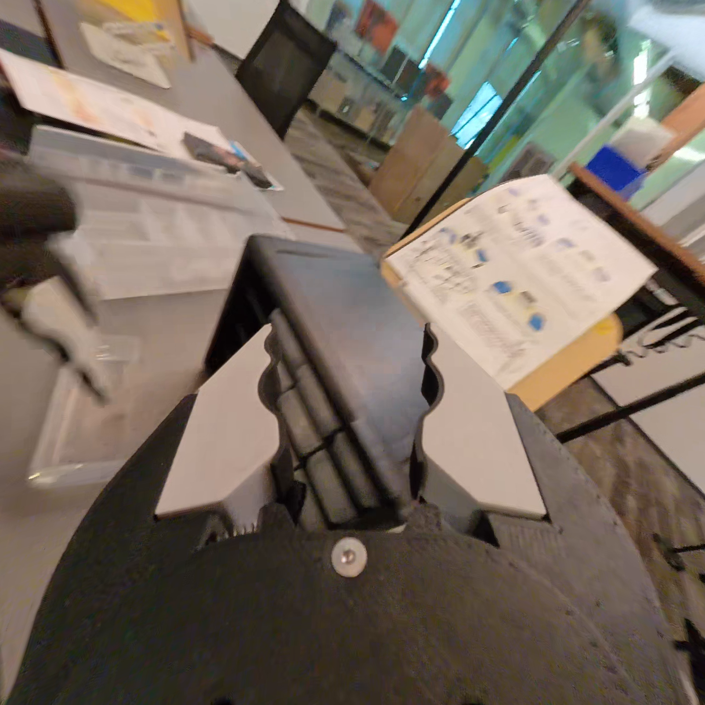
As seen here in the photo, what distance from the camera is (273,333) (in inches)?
4.78

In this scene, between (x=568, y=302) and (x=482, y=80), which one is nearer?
(x=568, y=302)

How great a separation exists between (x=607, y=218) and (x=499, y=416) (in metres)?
1.78

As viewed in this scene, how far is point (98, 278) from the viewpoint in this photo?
13.94 inches

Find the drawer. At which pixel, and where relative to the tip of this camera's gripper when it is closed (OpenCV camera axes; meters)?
[76,415], offset (-0.277, 0.078, 0.144)

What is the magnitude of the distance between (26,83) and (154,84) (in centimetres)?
47.6

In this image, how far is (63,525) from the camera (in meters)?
0.25

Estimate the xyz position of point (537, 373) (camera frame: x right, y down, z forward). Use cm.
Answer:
(27.3, 3.1, 43.6)

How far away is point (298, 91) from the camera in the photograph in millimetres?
1270

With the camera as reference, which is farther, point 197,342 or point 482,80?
point 482,80

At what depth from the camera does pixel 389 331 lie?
28.9 centimetres

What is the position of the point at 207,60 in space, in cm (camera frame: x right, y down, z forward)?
(-58.2, -117.1, 118.7)

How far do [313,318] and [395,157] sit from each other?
3.73 m

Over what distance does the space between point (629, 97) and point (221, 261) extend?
14.391 ft

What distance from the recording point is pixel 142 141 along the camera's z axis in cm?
56.2

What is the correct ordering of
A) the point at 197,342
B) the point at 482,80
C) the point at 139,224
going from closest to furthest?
1. the point at 197,342
2. the point at 139,224
3. the point at 482,80

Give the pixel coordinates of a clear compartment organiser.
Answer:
[160, 228]

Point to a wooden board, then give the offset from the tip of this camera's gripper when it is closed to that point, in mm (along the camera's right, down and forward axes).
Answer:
[571, 361], offset (323, 29, 283)

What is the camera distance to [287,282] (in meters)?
0.25

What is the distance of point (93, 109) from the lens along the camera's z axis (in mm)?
526
